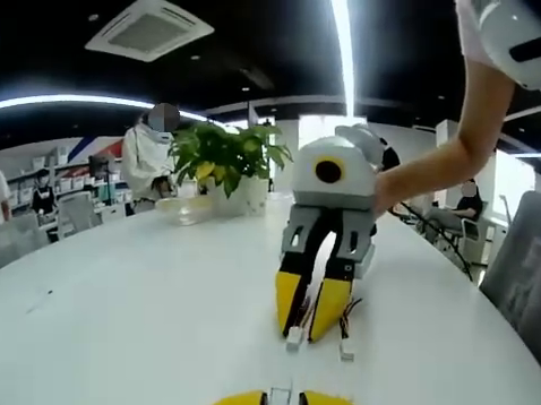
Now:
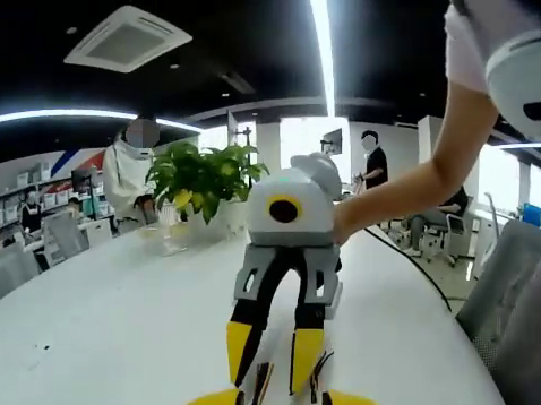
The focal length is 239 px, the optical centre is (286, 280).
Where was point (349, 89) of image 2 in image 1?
[368, 89]
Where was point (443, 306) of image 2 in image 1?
[465, 277]
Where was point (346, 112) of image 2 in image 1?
[365, 112]
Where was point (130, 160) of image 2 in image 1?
[150, 142]
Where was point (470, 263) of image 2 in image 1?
[482, 270]
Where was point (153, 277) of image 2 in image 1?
[169, 242]
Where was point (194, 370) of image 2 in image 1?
[209, 312]
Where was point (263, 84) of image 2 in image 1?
[283, 80]
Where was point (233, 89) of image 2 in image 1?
[253, 84]
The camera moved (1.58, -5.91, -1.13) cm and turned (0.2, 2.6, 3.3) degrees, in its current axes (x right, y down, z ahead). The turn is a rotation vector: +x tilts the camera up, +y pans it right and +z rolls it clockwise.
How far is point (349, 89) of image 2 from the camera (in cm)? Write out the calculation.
Match in image 1: (368, 89)
Lens distortion: too large to triangulate
Depth ~ 324.5 cm
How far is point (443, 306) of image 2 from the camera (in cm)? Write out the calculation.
Match in image 1: (465, 277)
Lens distortion: too large to triangulate
Depth ~ 32.5 cm
